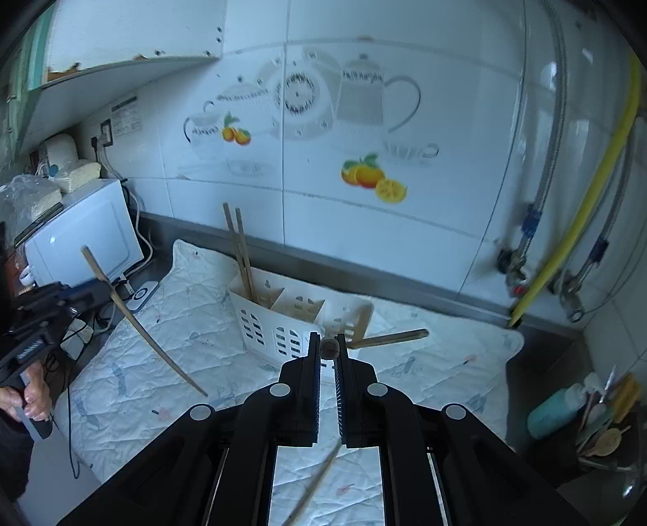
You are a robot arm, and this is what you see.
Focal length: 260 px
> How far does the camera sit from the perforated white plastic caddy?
The perforated white plastic caddy sits about 318 millimetres away.
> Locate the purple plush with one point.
This image doesn't seem to have a purple plush in it.
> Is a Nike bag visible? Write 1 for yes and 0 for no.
0
